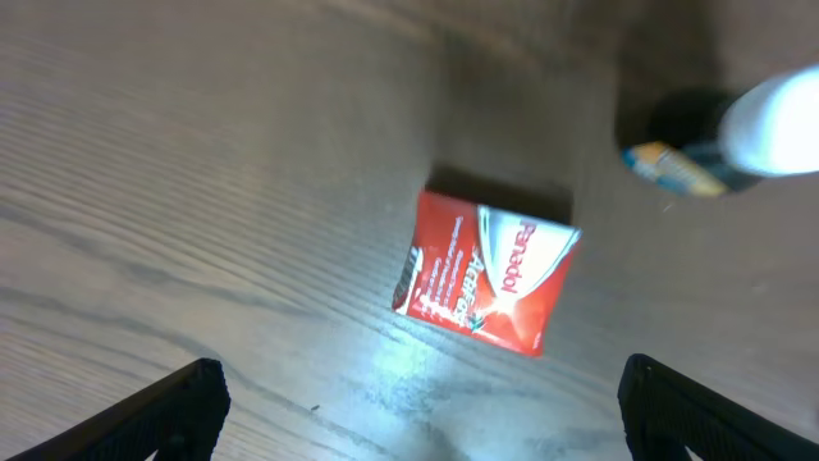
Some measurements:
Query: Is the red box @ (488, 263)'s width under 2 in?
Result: No
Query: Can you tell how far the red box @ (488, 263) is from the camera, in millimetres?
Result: 212 mm
